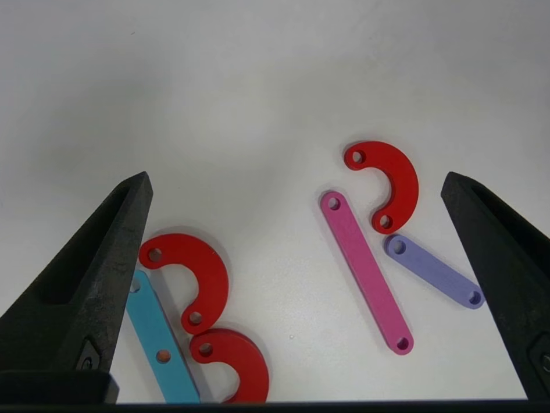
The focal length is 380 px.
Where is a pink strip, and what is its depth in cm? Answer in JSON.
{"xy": [335, 207], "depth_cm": 27.1}
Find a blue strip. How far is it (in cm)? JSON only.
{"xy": [143, 306], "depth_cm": 24.3}
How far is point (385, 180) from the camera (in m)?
0.28
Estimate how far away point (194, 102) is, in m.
0.26
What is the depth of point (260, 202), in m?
0.26
